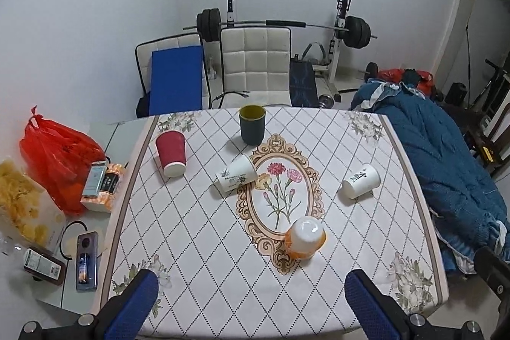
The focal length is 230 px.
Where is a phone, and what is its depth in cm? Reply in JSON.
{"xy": [86, 262], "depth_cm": 46.8}
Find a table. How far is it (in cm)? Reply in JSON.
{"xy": [210, 233], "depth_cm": 52.8}
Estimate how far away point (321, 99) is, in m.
1.79
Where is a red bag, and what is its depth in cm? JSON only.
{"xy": [56, 158], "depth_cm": 46.6}
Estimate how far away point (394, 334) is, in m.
0.06
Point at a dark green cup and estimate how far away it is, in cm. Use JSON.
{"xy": [252, 124], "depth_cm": 58.7}
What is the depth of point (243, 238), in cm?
51.9
